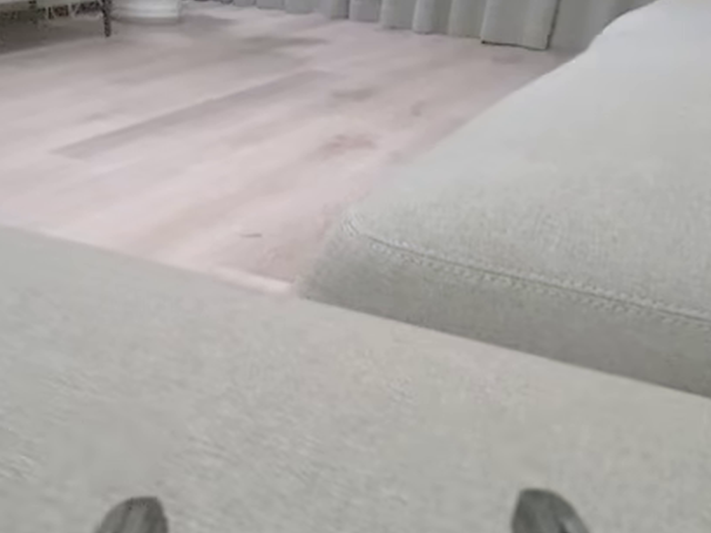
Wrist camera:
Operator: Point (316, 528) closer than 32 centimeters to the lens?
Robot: Yes
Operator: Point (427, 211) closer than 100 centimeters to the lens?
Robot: Yes
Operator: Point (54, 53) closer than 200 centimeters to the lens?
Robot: No
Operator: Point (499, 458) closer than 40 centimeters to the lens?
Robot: Yes
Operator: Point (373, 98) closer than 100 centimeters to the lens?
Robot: No
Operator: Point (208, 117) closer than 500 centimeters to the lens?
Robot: Yes
